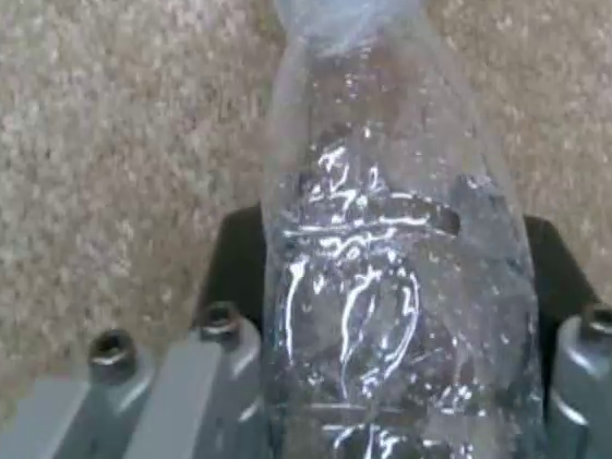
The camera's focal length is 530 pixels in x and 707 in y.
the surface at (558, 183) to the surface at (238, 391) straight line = 10.3 cm.
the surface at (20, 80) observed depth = 12.1 cm.
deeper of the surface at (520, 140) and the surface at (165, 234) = The surface at (520, 140).
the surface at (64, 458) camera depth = 6.9 cm.
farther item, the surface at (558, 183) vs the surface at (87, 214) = The surface at (558, 183).
